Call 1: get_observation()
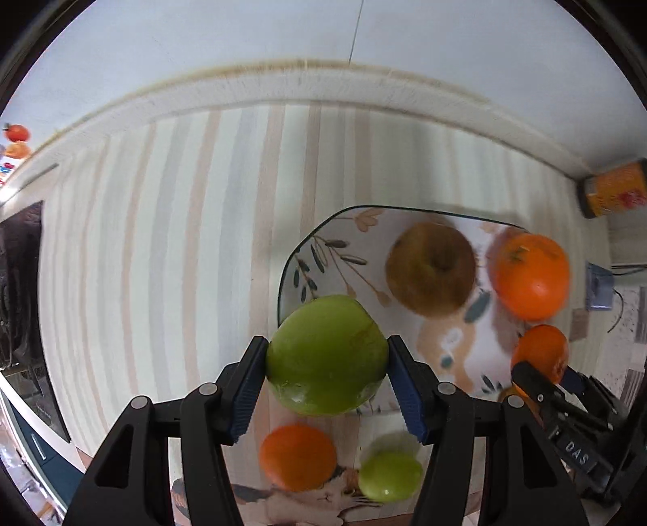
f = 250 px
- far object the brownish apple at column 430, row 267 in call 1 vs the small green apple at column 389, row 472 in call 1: The small green apple
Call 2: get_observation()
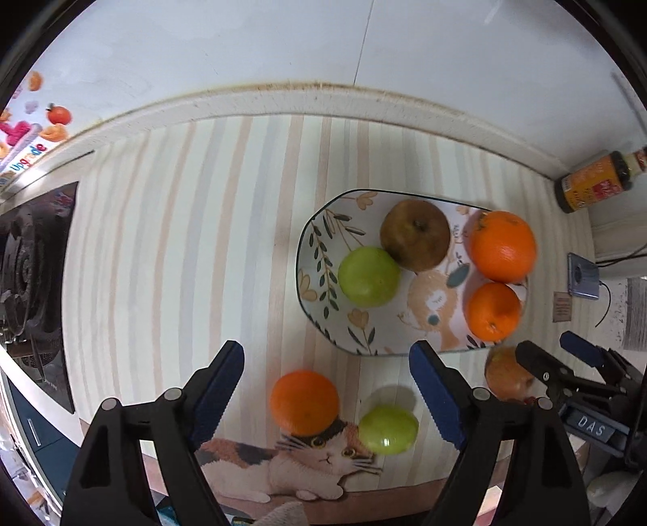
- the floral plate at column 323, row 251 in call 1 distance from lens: 17.5 centimeters
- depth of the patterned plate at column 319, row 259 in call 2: 23.0 centimeters
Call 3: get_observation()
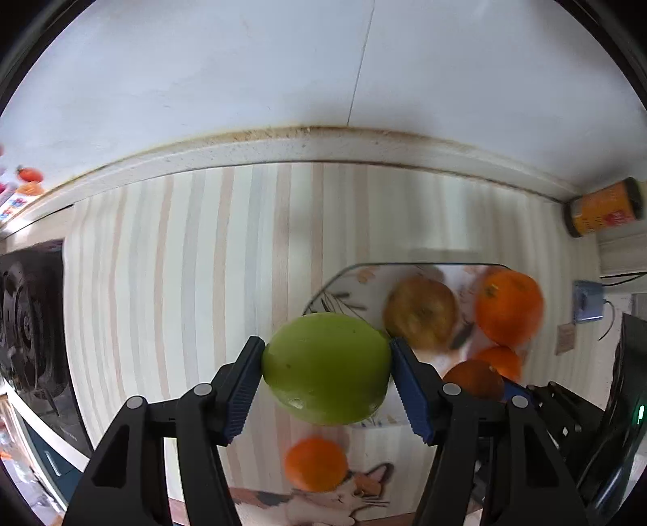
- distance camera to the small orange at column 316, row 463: 18.1 centimeters
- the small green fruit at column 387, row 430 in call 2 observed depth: 19.0 centimeters
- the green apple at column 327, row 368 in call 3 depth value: 8.9 centimeters
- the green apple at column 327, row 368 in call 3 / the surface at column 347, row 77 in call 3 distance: 18.7 centimeters
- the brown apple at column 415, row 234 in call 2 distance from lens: 18.8 centimeters
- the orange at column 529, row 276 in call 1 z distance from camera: 13.6 centimeters
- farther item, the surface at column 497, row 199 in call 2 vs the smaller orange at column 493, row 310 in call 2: The surface at column 497, row 199 in call 2
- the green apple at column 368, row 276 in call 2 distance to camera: 18.6 centimeters
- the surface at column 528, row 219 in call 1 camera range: 20.9 centimeters
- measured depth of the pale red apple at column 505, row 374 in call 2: 20.5 centimeters
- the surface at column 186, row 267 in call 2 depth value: 23.6 centimeters
